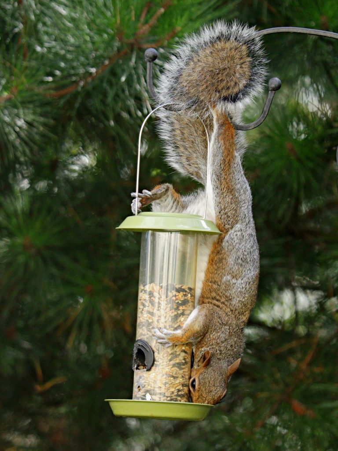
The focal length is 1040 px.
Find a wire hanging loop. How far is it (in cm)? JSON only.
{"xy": [139, 156], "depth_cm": 118.5}
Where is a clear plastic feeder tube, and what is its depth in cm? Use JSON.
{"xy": [165, 312], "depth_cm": 122.3}
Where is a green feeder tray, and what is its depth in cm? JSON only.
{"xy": [159, 409], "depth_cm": 111.4}
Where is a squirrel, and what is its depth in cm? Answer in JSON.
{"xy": [231, 253], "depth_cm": 124.9}
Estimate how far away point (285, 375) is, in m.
1.552
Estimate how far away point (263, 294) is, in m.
1.655
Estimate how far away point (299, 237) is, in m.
1.649
